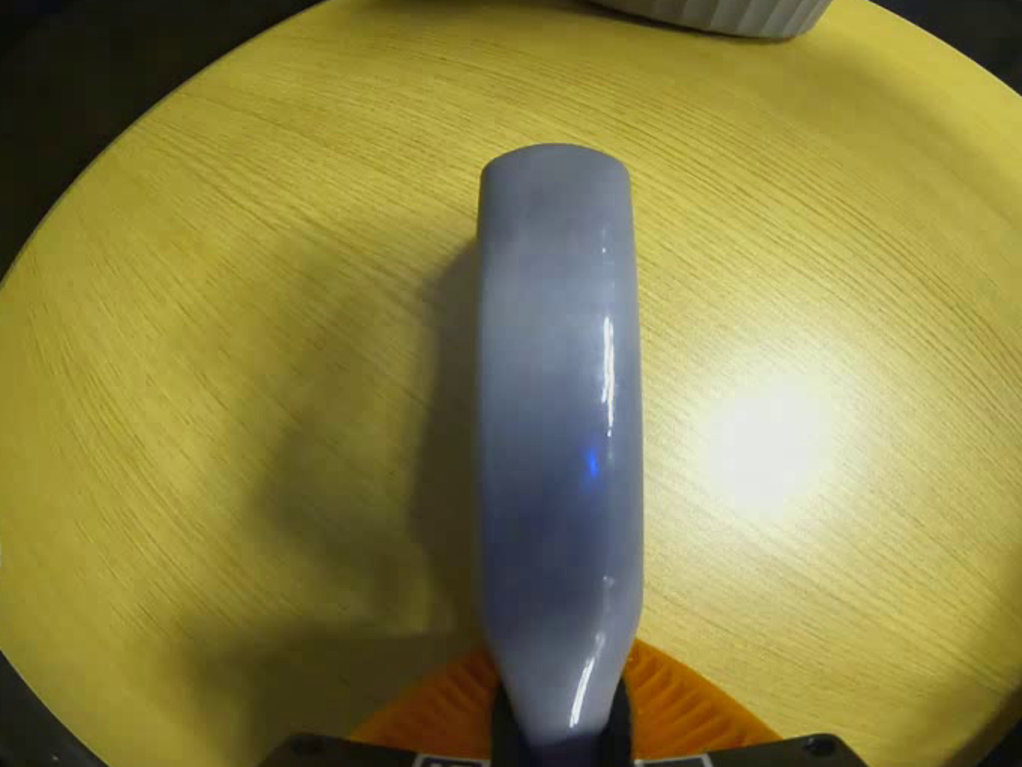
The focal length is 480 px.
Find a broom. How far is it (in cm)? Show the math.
Pixel: (561, 426)
Opposite edges: (480, 548), (642, 548)
Apparent size = 642 - 480 = 162 px
Real size ≈ 3.2 cm
Distance = focal length × real size / apparent size = 480 × 3.2 / 162 = 9.5 cm
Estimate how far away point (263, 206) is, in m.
0.12
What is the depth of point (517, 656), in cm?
8.5
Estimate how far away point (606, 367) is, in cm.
8.9
